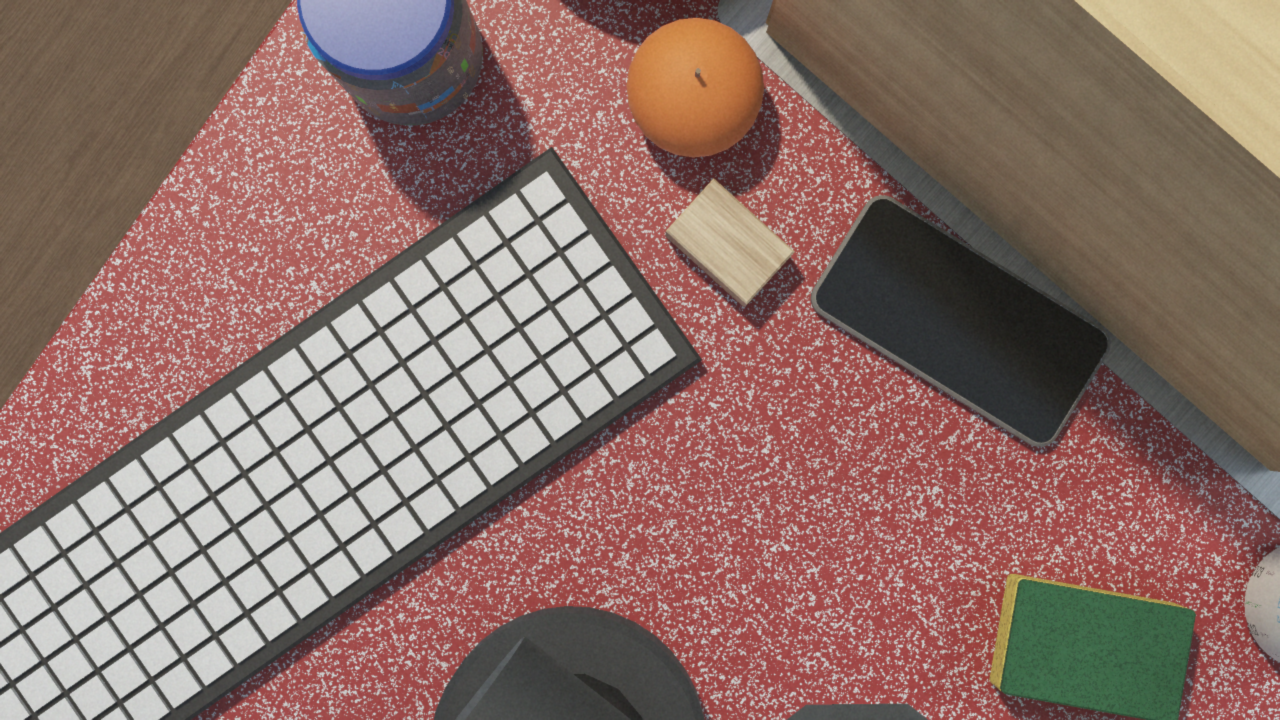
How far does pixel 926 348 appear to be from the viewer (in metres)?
0.807

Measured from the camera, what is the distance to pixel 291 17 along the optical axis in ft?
2.696

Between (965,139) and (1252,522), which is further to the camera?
(1252,522)

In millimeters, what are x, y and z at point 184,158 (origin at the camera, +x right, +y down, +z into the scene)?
(-230, -102, 820)

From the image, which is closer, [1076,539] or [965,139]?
[965,139]

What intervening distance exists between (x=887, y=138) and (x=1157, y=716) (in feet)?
1.023

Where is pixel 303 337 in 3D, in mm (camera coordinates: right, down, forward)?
(-167, -11, 804)

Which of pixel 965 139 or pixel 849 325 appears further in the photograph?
pixel 849 325

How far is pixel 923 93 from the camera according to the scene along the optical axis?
707 mm

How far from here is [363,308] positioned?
804 mm

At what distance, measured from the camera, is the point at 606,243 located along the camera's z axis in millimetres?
805

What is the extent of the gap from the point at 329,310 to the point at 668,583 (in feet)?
0.711

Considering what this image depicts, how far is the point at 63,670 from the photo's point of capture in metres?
0.796

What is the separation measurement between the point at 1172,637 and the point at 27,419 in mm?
575

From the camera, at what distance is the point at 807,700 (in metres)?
0.813

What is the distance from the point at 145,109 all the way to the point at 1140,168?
1162 mm

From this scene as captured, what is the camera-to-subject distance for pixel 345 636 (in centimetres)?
81.4
